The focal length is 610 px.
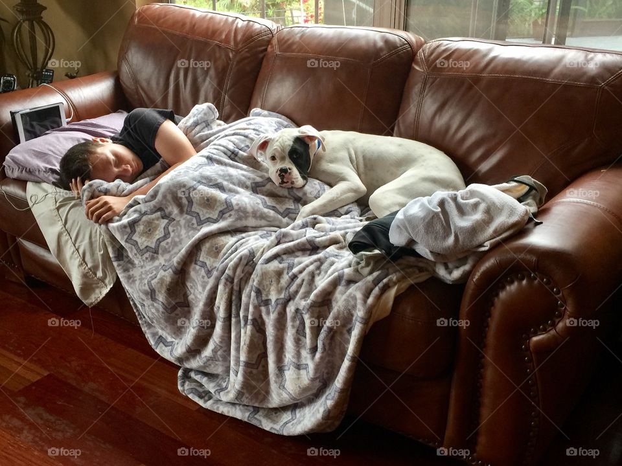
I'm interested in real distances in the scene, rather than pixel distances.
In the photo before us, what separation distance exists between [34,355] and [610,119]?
1.92m

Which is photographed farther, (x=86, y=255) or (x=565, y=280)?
(x=86, y=255)

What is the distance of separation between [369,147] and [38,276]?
1.38m

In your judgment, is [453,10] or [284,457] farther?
[453,10]

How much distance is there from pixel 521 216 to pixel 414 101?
2.66 feet

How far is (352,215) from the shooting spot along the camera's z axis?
1857mm

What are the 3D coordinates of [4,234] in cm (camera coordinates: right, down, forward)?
(-121, 1, 240)

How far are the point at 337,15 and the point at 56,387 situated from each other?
191 cm

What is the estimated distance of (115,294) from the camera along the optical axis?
2.04 metres

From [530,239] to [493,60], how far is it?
845 mm

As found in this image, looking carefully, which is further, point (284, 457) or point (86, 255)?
point (86, 255)

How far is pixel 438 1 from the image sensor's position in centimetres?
245

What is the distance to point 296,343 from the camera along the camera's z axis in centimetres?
154

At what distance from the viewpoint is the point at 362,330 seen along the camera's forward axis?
1.41 meters

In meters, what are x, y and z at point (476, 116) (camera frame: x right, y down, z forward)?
(0.52, -0.37, 1.91)

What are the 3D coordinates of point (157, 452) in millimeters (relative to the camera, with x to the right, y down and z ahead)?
(-404, 578, 1591)

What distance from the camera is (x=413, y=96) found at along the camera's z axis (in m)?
2.06

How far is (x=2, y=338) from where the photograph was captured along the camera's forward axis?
6.87ft

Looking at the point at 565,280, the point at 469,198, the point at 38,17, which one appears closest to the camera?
the point at 565,280

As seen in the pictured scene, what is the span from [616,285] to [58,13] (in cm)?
318

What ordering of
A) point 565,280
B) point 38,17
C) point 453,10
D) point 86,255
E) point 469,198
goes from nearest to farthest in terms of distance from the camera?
point 565,280
point 469,198
point 86,255
point 453,10
point 38,17

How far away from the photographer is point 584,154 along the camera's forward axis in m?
1.74

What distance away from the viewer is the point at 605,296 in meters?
1.34
